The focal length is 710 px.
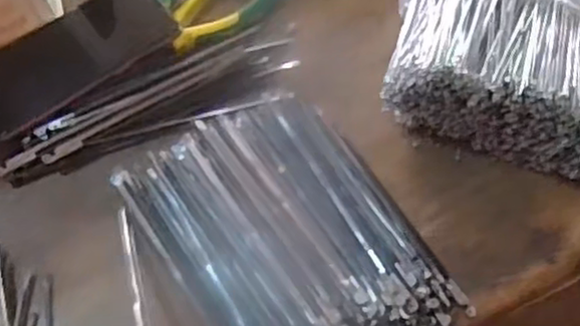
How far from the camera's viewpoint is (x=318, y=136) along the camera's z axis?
51.5 cm

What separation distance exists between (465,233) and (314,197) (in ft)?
0.355

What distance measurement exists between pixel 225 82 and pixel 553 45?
0.801 feet

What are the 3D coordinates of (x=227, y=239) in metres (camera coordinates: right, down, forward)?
(-0.040, 0.050, 0.478)

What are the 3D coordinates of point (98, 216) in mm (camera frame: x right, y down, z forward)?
(-130, 36, 514)

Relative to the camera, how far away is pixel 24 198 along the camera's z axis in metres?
0.534

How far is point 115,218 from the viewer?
51.1 centimetres

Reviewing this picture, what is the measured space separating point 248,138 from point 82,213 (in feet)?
0.408

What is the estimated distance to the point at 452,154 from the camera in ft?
1.680

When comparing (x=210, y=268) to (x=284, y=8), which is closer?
(x=210, y=268)

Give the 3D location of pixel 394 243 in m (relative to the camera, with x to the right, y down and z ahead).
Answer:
(0.069, 0.052, 0.462)

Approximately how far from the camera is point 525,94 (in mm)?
431

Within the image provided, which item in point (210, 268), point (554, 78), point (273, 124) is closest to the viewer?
point (554, 78)

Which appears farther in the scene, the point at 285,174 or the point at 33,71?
the point at 33,71

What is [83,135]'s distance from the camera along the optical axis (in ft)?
1.764

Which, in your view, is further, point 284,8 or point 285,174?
point 284,8

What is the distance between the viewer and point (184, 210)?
49.7 centimetres

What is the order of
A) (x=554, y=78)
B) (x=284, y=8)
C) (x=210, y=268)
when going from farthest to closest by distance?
(x=284, y=8)
(x=210, y=268)
(x=554, y=78)

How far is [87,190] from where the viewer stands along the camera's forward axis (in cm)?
52.5

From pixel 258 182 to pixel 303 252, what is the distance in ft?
0.218

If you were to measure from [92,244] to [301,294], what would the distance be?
15.6 cm

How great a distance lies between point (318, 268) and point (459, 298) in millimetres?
93

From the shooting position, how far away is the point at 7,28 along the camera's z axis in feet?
1.836
